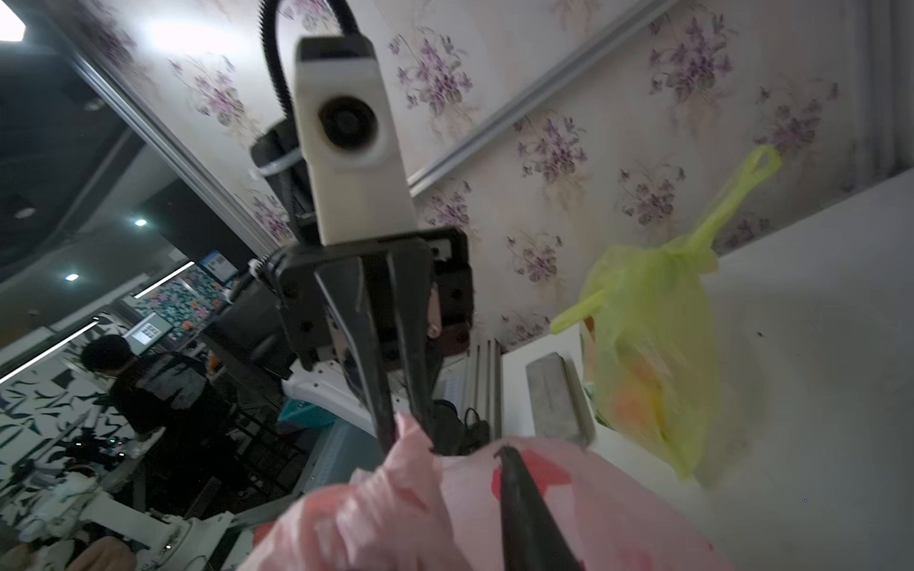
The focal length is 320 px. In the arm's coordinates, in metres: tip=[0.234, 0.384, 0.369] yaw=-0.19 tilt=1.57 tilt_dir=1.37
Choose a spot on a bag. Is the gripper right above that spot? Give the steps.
Bag: pixel (652, 369)
Where the gripper would land: below the image
Offset right in the image ~ 0.099 m
Offset up in the image ~ 0.217 m
Image right, in the arm's axes = (cos(yaw), sin(yaw)) = (cos(-0.19), sin(-0.19)) = (0.982, -0.189)
Image up, in the arm's axes = (-sin(yaw), cos(yaw)) = (0.189, 0.982)
Move = offset right * image right + offset up * image up = 0.099 * (0.982, -0.189) + 0.217 * (0.189, 0.982) = (0.138, 0.194) m
New position = tip + move = (0.234, 0.384) + (0.138, 0.194) = (0.372, 0.578) m
Distance to move = sqrt(0.138**2 + 0.194**2) = 0.238 m
Lined up (within 0.02 m)? 0.238 >= 0.02, so no
